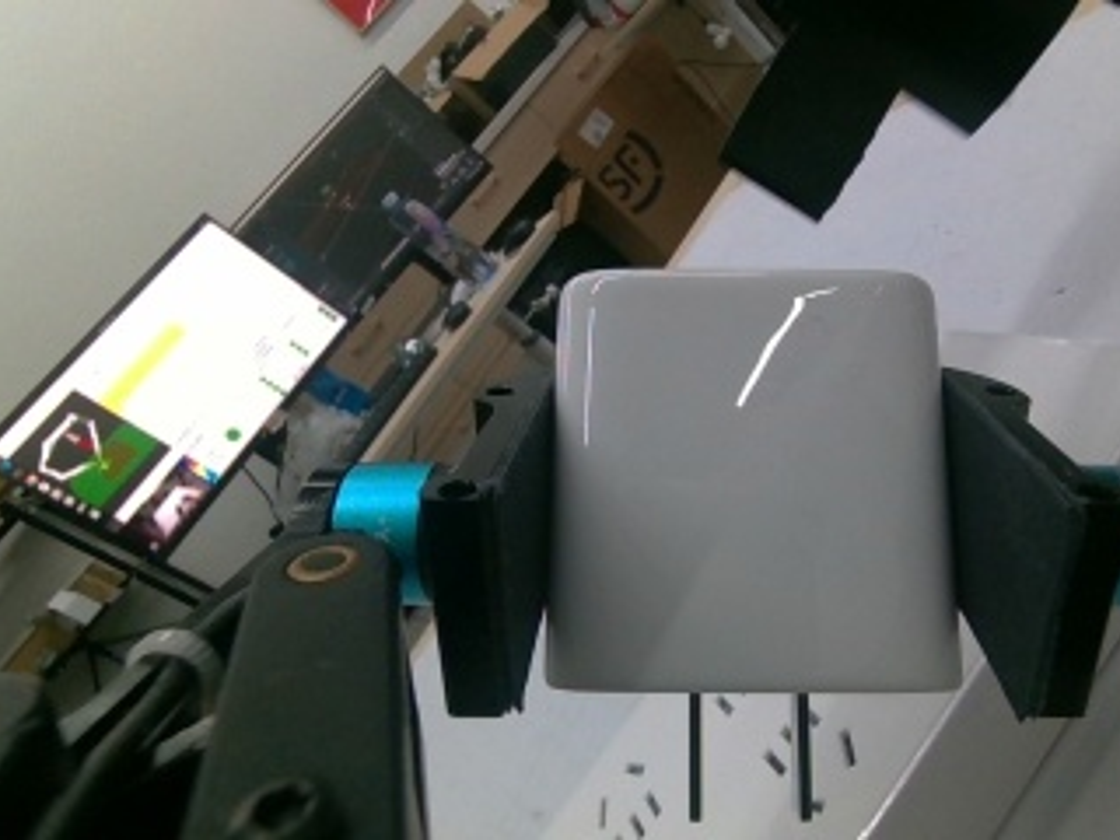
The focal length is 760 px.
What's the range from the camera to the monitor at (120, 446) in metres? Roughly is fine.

1.5

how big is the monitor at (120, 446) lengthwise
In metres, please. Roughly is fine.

0.6

